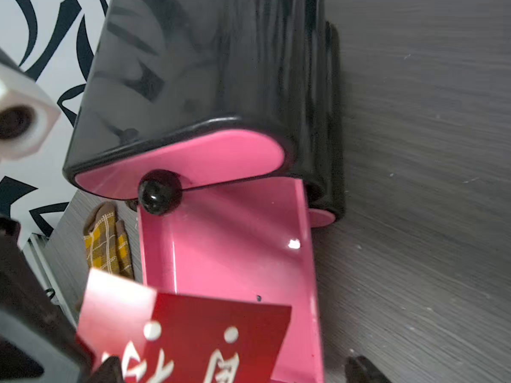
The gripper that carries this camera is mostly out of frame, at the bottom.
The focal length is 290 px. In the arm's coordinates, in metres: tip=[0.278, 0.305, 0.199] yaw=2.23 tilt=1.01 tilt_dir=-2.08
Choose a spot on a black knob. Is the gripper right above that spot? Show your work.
Black knob: pixel (157, 191)
Going straight down, the gripper lands at: (361, 356)
Error right in the image: about -0.075 m
Error up in the image: about 0.089 m
Image right, in the arm's axes = (cos(yaw), sin(yaw)) = (cos(2.23), sin(2.23)) = (-0.612, 0.790)
Image up, in the arm's axes = (-sin(yaw), cos(yaw)) = (-0.790, -0.612)
Move = error right * image right + error up * image up = -0.075 * (-0.612, 0.790) + 0.089 * (-0.790, -0.612) = (-0.024, -0.114) m
New position = tip + move = (0.278, 0.305) + (-0.024, -0.114) = (0.254, 0.191) m
Length of the move = sqrt((-0.024)^2 + (-0.114)^2) = 0.116 m
Lined up (within 0.02 m)? 0.116 >= 0.02, so no
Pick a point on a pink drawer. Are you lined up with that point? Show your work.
Pink drawer: pixel (237, 248)
Going straight down, the gripper lands at: (361, 356)
Error right in the image: about -0.083 m
Error up in the image: about 0.082 m
Image right, in the arm's axes = (cos(yaw), sin(yaw)) = (cos(2.23), sin(2.23)) = (-0.612, 0.790)
Image up, in the arm's axes = (-sin(yaw), cos(yaw)) = (-0.790, -0.612)
Move = error right * image right + error up * image up = -0.083 * (-0.612, 0.790) + 0.082 * (-0.790, -0.612) = (-0.014, -0.116) m
New position = tip + move = (0.278, 0.305) + (-0.014, -0.116) = (0.264, 0.189) m
Length of the move = sqrt((-0.014)^2 + (-0.116)^2) = 0.117 m
Lined up (within 0.02 m)? 0.117 >= 0.02, so no
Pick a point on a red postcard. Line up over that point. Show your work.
Red postcard: pixel (202, 369)
Going straight down, the gripper lands at: (361, 356)
Error right in the image: about -0.034 m
Error up in the image: about -0.001 m
Image right, in the arm's axes = (cos(yaw), sin(yaw)) = (cos(2.23), sin(2.23)) = (-0.612, 0.790)
Image up, in the arm's axes = (-sin(yaw), cos(yaw)) = (-0.790, -0.612)
Move = error right * image right + error up * image up = -0.034 * (-0.612, 0.790) + (-0.001) * (-0.790, -0.612) = (0.022, -0.026) m
New position = tip + move = (0.278, 0.305) + (0.022, -0.026) = (0.300, 0.279) m
Length of the move = sqrt(0.022^2 + (-0.026)^2) = 0.034 m
Already lined up (within 0.02 m)? 0.034 >= 0.02, so no
